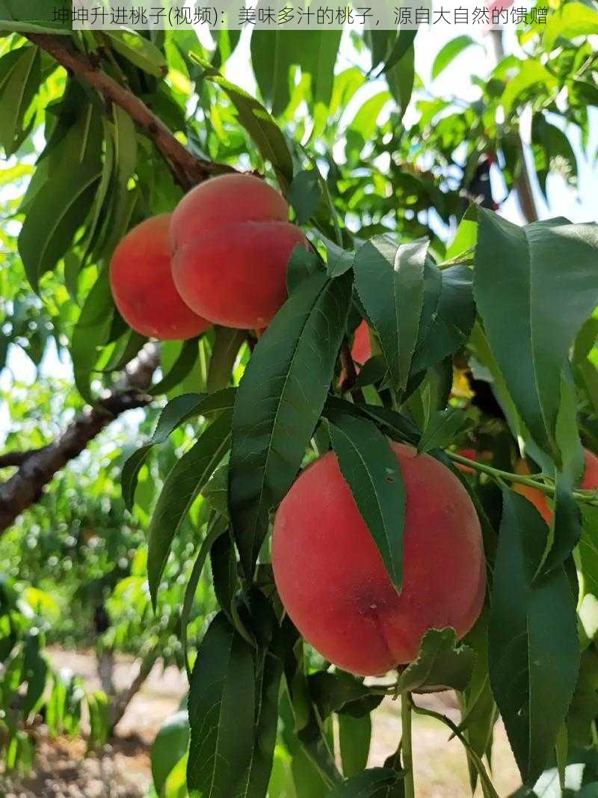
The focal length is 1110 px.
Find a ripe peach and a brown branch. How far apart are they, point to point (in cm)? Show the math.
Ripe peach: at (358, 572), depth ≈ 41.0 cm
Brown branch: at (134, 108), depth ≈ 61.2 cm
Gap in the image plane ≈ 25.2 cm
Depth gap = 61.2 - 41.0 = 20.2 cm
Straight-line distance = √(gap in the image plane² + depth gap²) = √(25.2² + 20.2²) = 32.3 cm
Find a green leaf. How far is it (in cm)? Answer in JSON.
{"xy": [282, 404], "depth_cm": 41.2}
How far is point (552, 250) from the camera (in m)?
0.39
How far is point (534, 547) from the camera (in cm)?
42.5
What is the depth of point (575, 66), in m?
0.83
